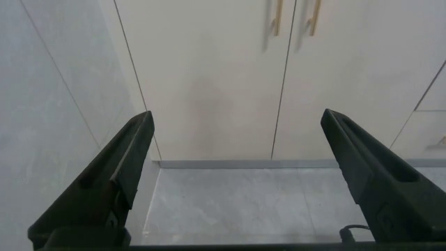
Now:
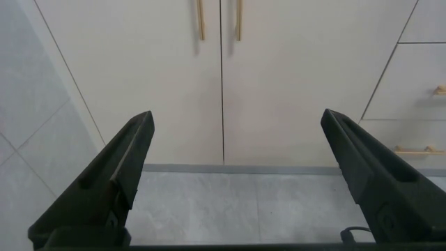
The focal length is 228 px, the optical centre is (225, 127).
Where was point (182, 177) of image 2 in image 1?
[226, 173]
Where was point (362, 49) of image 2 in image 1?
[427, 42]
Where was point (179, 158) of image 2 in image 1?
[228, 154]
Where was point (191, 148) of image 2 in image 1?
[242, 143]
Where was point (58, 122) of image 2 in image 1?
[122, 119]
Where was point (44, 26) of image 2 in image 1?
[118, 23]
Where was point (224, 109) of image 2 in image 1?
[282, 104]
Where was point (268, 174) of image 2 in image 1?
[310, 168]
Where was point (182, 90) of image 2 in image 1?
[244, 85]
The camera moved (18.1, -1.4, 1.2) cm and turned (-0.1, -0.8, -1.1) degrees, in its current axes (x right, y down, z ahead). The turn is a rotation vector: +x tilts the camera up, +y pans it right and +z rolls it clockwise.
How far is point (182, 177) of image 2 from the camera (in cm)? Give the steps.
Same point in image 1: (226, 173)
Lens distortion: small
Without the rotation = (226, 173) rotated by (0.1, 0.8, 1.1) degrees = (228, 173)
Shift in x = 228 − 182 = 46 px
Pixels from centre = 228 − 225 = 3 px
Depth = (focal length × move right − pixels from centre × move ahead) / shift = (228 × 18.1 − 3 × 1.2) / 46 = (4126.8 − 3.6) / 46 = 4123.2 / 46 = 89.6 cm
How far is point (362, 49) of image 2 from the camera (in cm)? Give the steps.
Same point in image 1: (427, 42)
Lens distortion: small
Without the rotation = (427, 42) rotated by (0.1, 0.8, 1.1) degrees = (435, 44)
Shift in x = 435 − 362 = 73 px
Pixels from centre = 435 − 225 = 210 px
Depth = (focal length × move right − pixels from centre × move ahead) / shift = (228 × 18.1 − 210 × 1.2) / 73 = (4126.8 − 252) / 73 = 3874.8 / 73 = 53.1 cm
